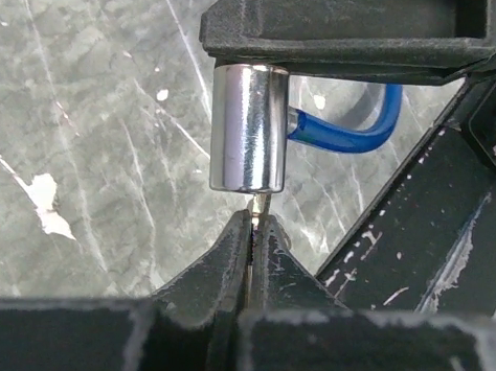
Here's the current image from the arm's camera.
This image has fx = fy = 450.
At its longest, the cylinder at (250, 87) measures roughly 0.039 m.
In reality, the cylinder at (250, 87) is 0.023 m wide.
